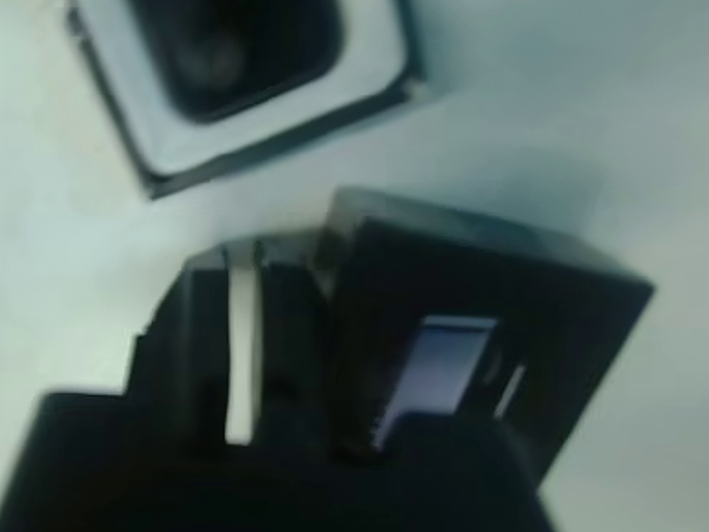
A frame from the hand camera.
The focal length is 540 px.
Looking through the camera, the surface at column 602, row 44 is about 4.6 in away.
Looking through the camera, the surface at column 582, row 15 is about 4.5 in away.
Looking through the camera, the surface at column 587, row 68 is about 4.6 in away.
